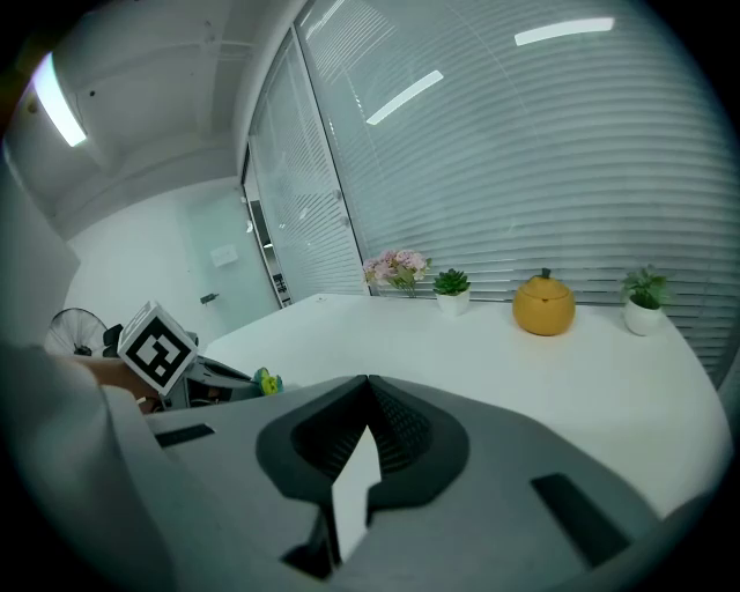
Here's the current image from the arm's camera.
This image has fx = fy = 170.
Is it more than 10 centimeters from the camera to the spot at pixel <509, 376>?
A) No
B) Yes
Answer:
B
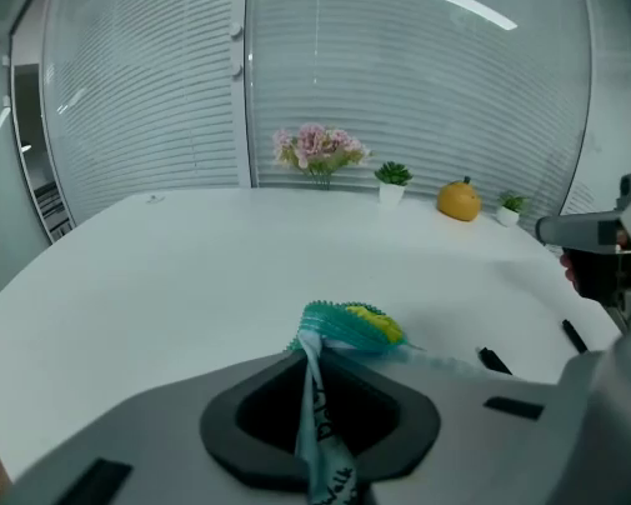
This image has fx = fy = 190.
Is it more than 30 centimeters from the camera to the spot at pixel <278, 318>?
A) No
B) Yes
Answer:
A
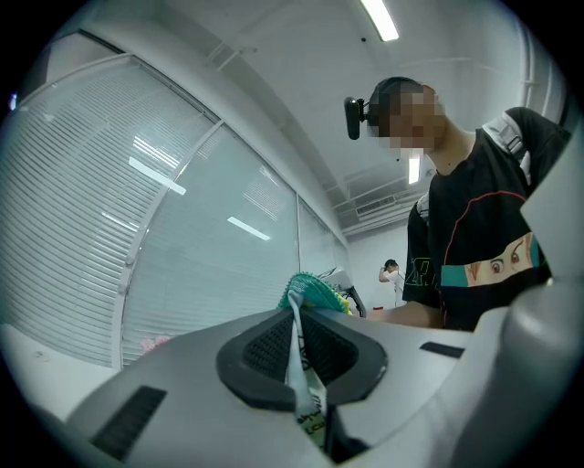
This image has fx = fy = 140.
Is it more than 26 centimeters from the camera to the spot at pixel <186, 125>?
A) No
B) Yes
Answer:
B
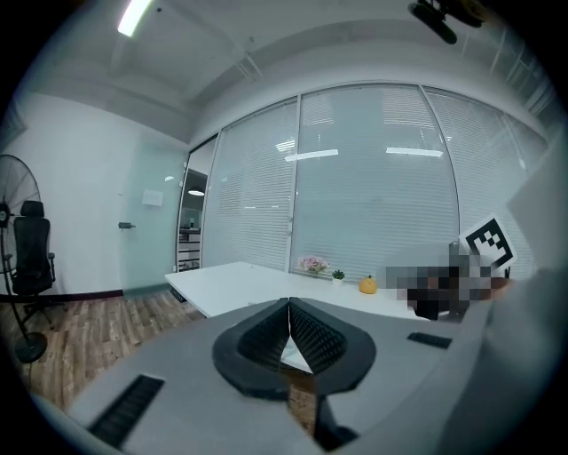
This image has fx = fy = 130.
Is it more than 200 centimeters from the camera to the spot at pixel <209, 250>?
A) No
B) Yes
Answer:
A
